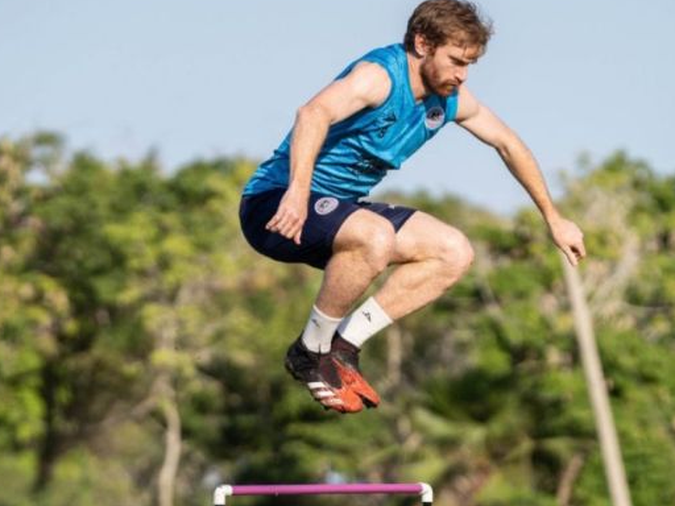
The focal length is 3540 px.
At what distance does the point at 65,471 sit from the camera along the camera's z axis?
72.8 metres

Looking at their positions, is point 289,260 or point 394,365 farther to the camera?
point 394,365

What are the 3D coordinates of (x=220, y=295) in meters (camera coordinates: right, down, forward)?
(-2.41, 0.89, 73.12)

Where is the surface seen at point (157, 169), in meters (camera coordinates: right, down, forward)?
(-3.69, -1.72, 72.44)

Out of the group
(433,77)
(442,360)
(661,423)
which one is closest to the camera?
(433,77)

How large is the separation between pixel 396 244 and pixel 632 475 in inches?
1844

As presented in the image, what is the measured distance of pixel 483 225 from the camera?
65697mm

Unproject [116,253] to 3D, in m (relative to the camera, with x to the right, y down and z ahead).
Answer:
(-4.30, 0.01, 68.81)

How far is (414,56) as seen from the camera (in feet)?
44.9

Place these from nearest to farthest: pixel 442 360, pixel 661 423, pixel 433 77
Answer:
pixel 433 77, pixel 661 423, pixel 442 360

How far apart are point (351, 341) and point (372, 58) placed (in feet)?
5.96

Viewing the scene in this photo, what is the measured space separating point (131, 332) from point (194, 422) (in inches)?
189

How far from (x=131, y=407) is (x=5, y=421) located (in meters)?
5.17

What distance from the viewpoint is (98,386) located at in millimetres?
72414

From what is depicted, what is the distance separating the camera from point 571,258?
1489 cm

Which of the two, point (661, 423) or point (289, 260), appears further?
point (661, 423)

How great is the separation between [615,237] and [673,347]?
289 centimetres

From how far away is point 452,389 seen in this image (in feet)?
201

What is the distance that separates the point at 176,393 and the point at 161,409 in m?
1.47

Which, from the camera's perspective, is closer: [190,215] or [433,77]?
[433,77]

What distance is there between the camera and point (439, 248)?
47.6 feet

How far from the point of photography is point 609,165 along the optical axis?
71.5 meters

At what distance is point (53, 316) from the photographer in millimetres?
67672
